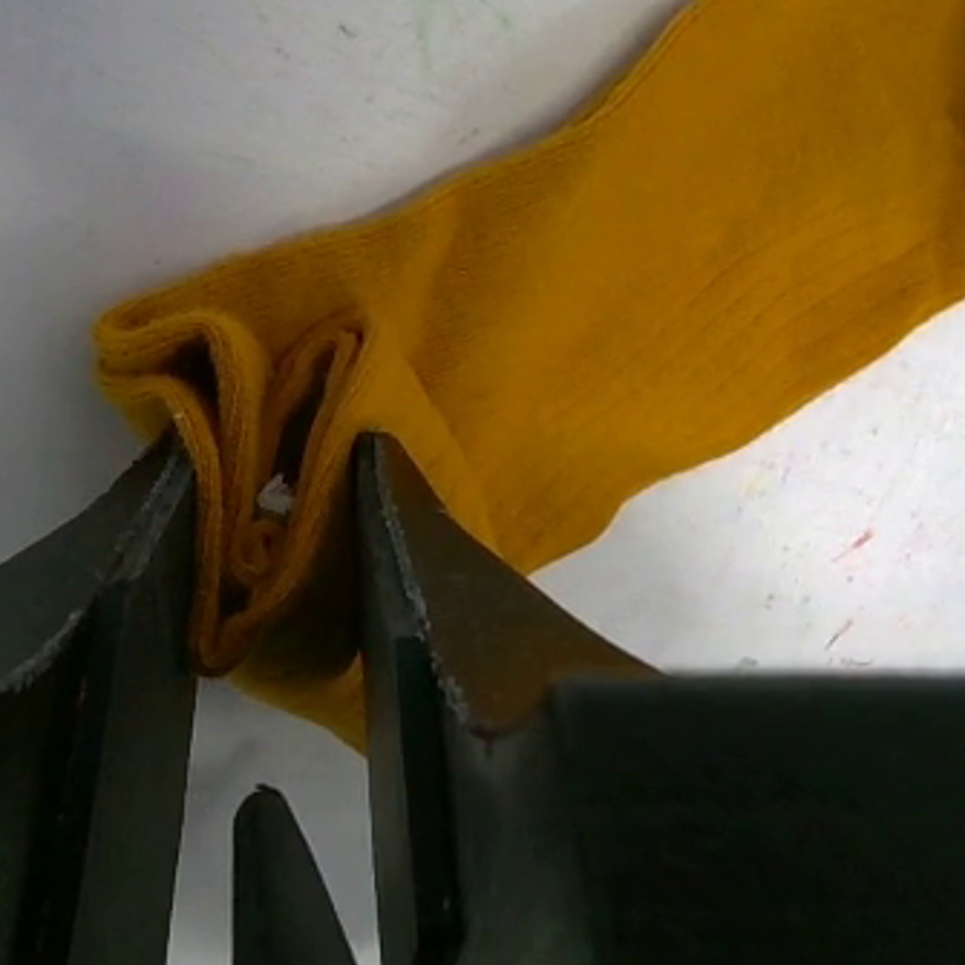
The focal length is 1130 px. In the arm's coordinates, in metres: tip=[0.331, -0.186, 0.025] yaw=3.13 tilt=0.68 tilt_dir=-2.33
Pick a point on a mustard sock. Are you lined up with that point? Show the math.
Mustard sock: pixel (874, 122)
Going straight down, the gripper lands at: (280, 447)
Gap right in the picture: about 0.116 m
Gap up in the picture: about 0.031 m
Picture right, in the arm's axes = (cos(yaw), sin(yaw)) = (cos(3.13), sin(3.13)) = (-1.000, 0.012)
Picture up, in the arm's axes = (-sin(yaw), cos(yaw)) = (-0.012, -1.000)
Move = gap right * picture right + gap up * picture up = 0.116 * (-1.000, 0.012) + 0.031 * (-0.012, -1.000) = (-0.116, -0.030) m
Goal = tip + move = (0.331, -0.186) + (-0.116, -0.030) = (0.215, -0.216) m
Distance to move = sqrt((-0.116)^2 + (-0.030)^2) = 0.120 m
Lined up (within 0.02 m)? 0.120 >= 0.02, so no
